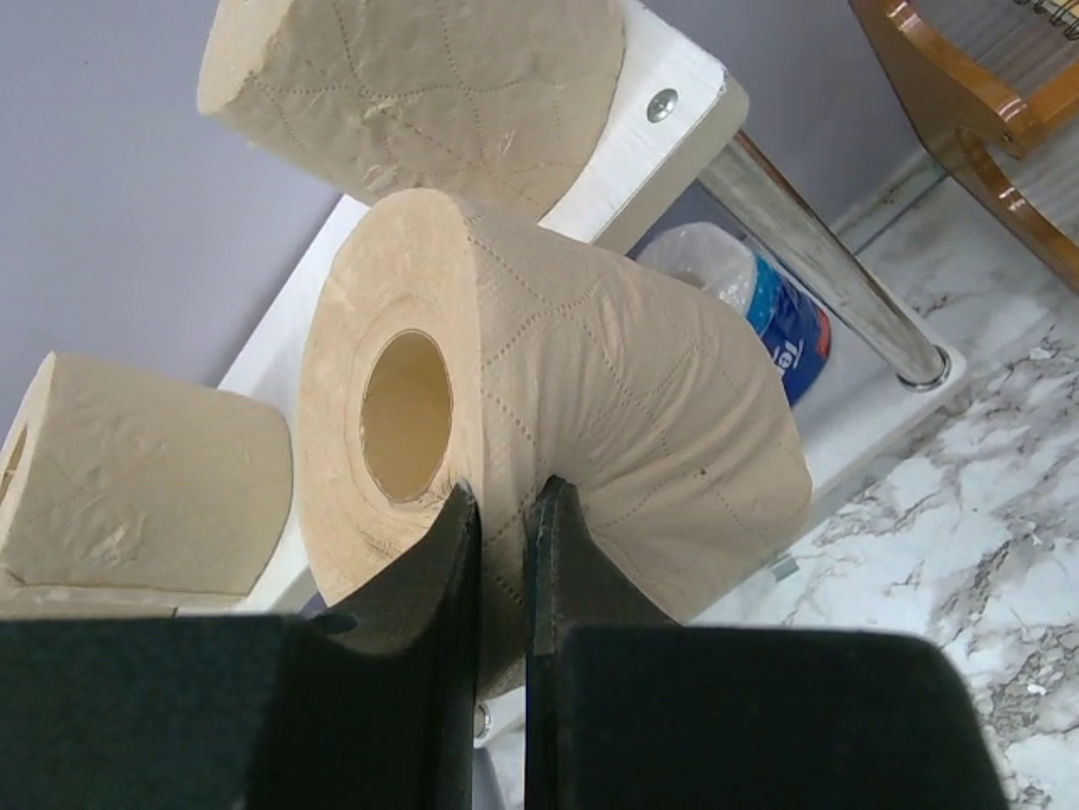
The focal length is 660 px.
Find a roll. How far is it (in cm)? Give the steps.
Location: (477, 100)
Endpoints: (199, 109), (609, 109)
Span in pixels = 609 - 199 = 410 px
Physical span ≈ 12.4 cm
Distance = focal length · physical span / span in pixels = 660 · 12.4 / 410 = 20.0 cm
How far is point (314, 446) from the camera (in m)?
0.189
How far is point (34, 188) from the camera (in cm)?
33.0
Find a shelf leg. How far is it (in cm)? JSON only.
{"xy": [739, 178], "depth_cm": 23.1}
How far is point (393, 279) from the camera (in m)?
0.159
